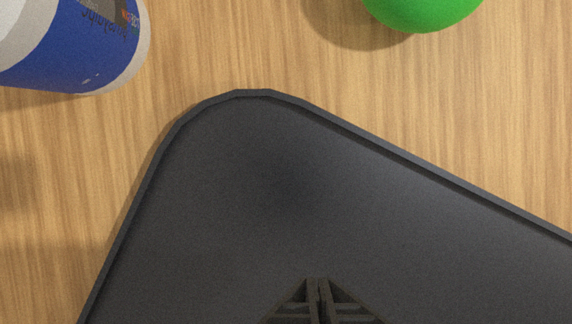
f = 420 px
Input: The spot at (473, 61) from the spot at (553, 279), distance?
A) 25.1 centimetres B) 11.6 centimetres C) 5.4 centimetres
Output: B) 11.6 centimetres
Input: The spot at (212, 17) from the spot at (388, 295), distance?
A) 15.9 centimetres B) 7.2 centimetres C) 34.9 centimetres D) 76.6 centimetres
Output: A) 15.9 centimetres
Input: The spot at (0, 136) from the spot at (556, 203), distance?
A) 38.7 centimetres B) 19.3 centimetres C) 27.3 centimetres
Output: C) 27.3 centimetres
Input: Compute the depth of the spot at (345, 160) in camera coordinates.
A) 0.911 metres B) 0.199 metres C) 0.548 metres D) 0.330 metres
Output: B) 0.199 metres
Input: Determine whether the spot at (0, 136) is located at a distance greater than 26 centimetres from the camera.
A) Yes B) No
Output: B) No
